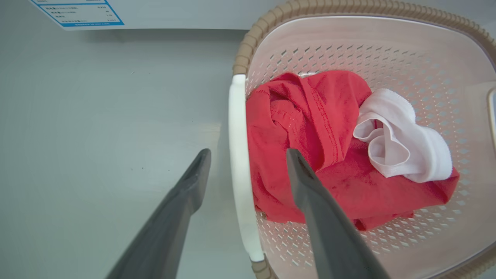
At its longest, the white cloth seen at x=409, y=150 measures roughly 10.7 centimeters.
The range from the camera to the basket seen at x=415, y=49 is 19.0 centimeters.
In camera coordinates, the red garment seen at x=302, y=109 has a depth of 18.9 centimeters.
For the white cloth seen at x=409, y=150, the width is 5.9 centimeters.
From where the picture was taken, the white cloth seen at x=409, y=150 is about 19.4 centimeters away.
Between the blue-printed label seen at x=97, y=14 and the red garment seen at x=302, y=109, the distance is 25.0 centimeters.
